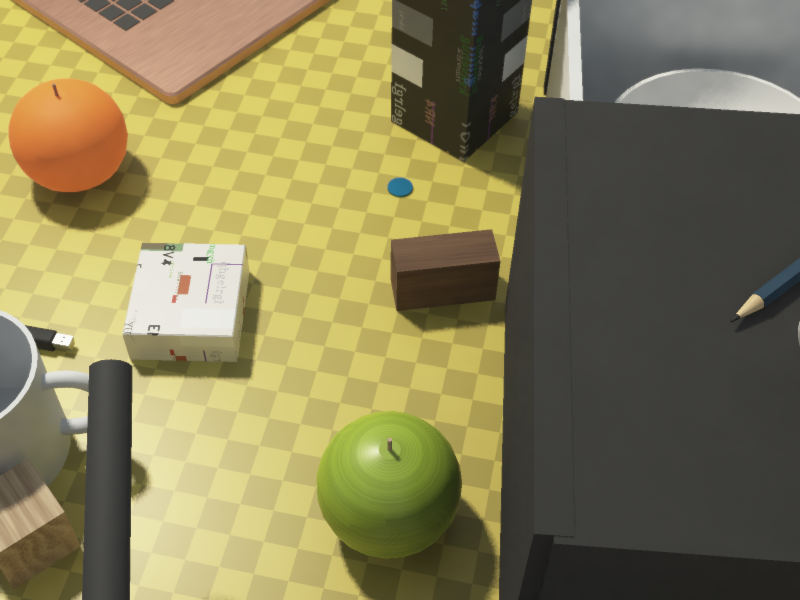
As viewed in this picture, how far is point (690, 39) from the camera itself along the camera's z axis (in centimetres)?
81.4

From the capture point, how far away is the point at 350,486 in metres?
0.604

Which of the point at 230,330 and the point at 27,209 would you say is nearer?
the point at 230,330

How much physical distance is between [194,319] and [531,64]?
0.381 metres

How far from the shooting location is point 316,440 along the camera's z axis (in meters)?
0.701

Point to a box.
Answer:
(187, 302)

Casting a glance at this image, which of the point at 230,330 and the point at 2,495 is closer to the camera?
the point at 2,495

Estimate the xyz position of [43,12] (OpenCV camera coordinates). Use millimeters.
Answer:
(-302, -244, 944)

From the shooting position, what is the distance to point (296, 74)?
91.7 cm

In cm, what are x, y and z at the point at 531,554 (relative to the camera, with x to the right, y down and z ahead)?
(5.6, 10.8, 47.4)

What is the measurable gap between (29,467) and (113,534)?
0.142 metres

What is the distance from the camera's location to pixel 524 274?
609mm

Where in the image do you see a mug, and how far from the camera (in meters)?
(35, 407), 0.633 meters

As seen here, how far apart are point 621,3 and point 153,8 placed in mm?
400

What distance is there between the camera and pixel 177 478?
0.683 metres

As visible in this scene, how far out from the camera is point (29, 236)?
803 millimetres

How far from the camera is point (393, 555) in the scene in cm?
62.1

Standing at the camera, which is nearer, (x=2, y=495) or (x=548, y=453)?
(x=548, y=453)

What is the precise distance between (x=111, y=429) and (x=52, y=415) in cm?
13.3
